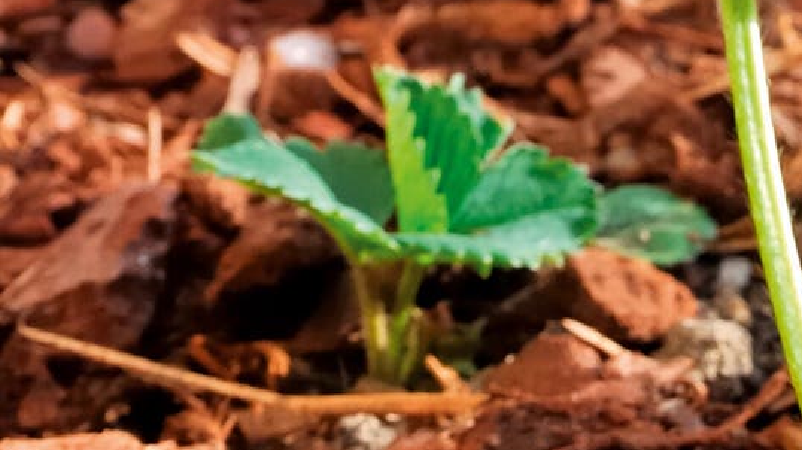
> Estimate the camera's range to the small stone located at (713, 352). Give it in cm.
37.5 cm
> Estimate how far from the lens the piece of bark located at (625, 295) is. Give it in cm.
38.9 cm
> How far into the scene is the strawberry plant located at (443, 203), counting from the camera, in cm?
37.3 cm
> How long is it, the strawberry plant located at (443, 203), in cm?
9.8 cm
